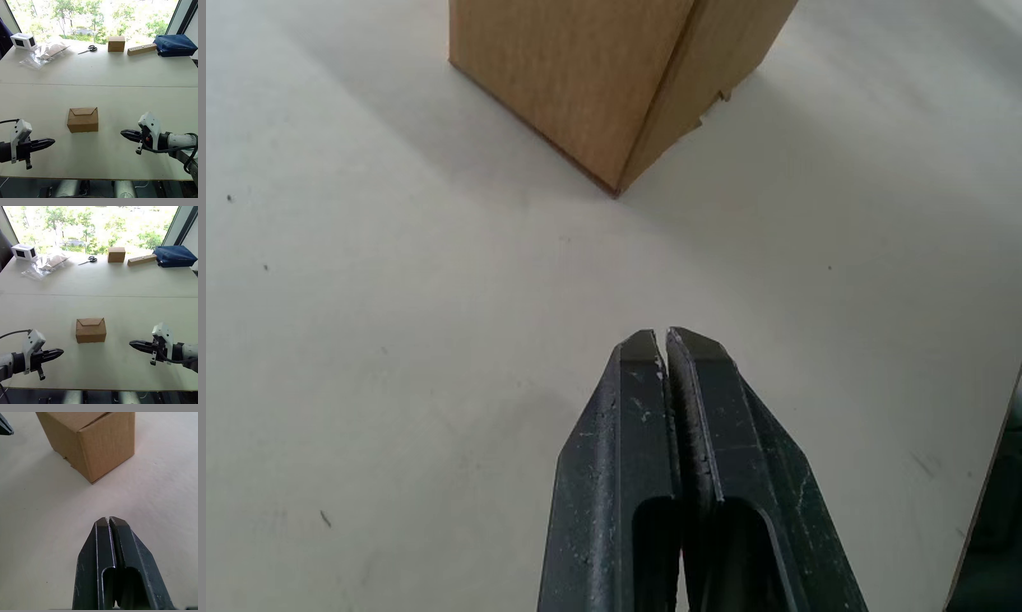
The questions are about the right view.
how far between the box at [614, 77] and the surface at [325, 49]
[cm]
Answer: About 8.5 cm
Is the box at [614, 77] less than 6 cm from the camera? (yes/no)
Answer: No
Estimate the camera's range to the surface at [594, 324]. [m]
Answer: About 0.120 m
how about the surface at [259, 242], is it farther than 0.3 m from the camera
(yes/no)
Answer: No
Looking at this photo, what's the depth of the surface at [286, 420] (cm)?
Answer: About 9.4 cm
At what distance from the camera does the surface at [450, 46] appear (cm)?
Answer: About 14.6 cm
